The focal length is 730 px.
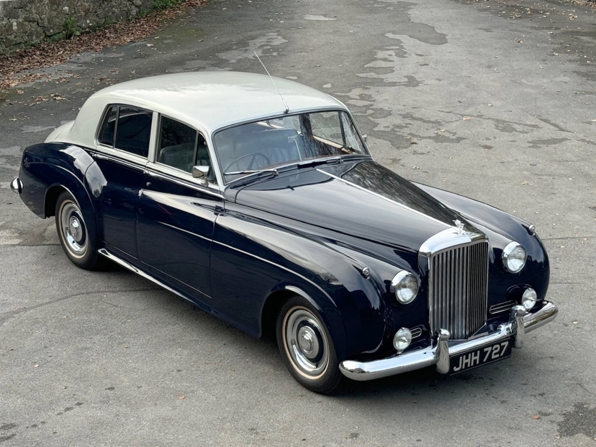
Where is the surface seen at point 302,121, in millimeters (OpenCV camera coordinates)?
(41, -848, 6078)

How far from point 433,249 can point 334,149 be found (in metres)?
1.70

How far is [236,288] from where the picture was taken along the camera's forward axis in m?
5.30

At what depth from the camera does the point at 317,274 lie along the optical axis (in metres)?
4.70

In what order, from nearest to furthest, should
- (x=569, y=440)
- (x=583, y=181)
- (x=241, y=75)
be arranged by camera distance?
(x=569, y=440) → (x=241, y=75) → (x=583, y=181)

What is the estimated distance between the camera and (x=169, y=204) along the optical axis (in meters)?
5.81

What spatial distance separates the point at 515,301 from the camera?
207 inches

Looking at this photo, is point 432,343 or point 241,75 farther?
point 241,75

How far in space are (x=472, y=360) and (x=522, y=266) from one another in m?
0.85

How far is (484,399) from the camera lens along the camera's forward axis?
16.1 feet

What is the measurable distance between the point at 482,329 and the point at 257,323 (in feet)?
5.17

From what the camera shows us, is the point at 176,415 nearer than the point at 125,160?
Yes

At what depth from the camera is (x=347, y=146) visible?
6.29 metres

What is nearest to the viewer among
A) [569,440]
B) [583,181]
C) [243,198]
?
[569,440]

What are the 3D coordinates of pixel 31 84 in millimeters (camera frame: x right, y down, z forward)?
(-4977, -2591, 13641)

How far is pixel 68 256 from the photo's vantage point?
715cm

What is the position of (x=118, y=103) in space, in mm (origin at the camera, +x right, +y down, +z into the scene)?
(-1637, -1090, 6633)

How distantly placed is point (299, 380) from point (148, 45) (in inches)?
517

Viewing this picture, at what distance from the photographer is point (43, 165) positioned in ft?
23.4

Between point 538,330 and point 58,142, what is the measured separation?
4796mm

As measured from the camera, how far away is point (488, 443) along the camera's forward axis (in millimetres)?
4406

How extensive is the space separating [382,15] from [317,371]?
16427 millimetres
